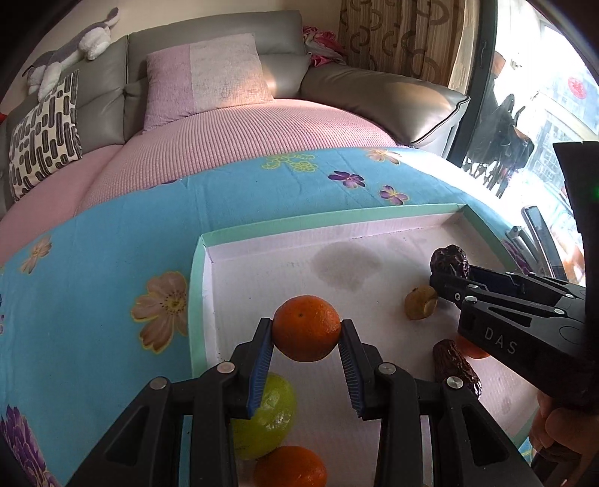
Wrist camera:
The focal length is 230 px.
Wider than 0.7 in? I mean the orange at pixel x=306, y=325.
Yes.
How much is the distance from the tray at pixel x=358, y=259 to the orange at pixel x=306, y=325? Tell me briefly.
That's roughly 4.0 in.
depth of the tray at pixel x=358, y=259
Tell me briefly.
About 7.5 in from the camera.
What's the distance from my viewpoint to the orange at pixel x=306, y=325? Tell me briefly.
I'd estimate 4.2 in.
